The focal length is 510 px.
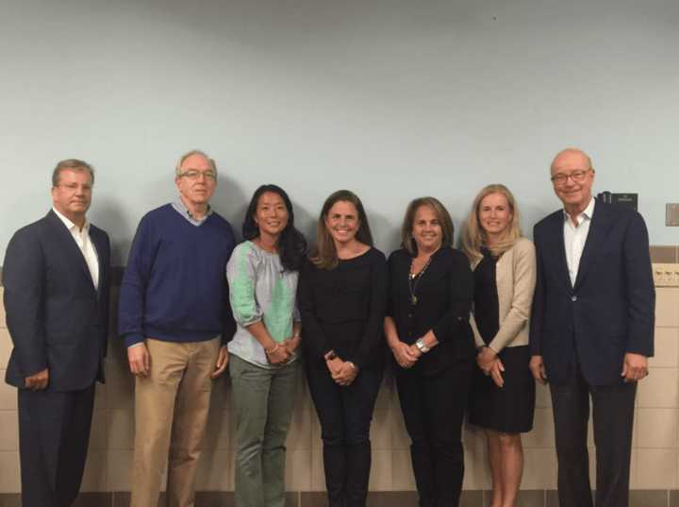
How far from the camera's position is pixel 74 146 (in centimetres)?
269

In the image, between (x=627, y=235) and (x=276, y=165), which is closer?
(x=627, y=235)

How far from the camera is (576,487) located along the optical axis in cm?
235

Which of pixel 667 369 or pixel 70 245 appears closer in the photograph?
pixel 70 245

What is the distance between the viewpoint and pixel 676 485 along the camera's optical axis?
2734 millimetres

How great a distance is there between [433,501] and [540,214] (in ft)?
5.16

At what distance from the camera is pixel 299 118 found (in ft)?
8.90

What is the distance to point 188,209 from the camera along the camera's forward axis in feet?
7.97

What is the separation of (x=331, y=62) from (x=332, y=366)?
5.19ft

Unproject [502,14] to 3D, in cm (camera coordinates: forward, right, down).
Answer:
(271, 87, -127)

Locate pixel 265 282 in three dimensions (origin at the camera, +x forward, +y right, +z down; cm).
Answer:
(238, -35, 14)

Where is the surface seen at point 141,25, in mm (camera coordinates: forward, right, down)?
(2672, -1040, -1202)

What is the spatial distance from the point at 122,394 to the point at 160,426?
50 cm

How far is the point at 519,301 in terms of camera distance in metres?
2.35

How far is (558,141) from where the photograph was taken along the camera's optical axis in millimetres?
2730

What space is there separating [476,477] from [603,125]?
6.62ft

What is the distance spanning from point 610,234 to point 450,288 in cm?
72

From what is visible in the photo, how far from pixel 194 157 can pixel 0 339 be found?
56.5 inches

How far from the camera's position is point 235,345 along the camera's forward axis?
2387mm

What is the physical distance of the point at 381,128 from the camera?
2.73 meters
